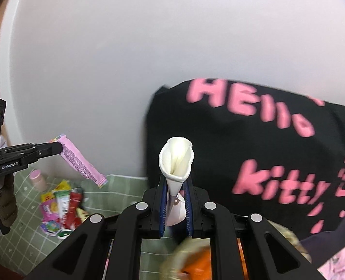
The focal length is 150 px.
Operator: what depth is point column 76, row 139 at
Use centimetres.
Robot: 35.0 cm
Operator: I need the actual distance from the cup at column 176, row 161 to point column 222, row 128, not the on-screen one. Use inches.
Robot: 5.8 in
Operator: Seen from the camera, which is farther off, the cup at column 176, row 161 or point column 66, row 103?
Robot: Point column 66, row 103
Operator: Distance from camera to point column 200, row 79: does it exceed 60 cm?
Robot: No
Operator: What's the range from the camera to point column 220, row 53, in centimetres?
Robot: 25.0 cm
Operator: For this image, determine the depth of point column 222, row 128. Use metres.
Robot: 0.233 m
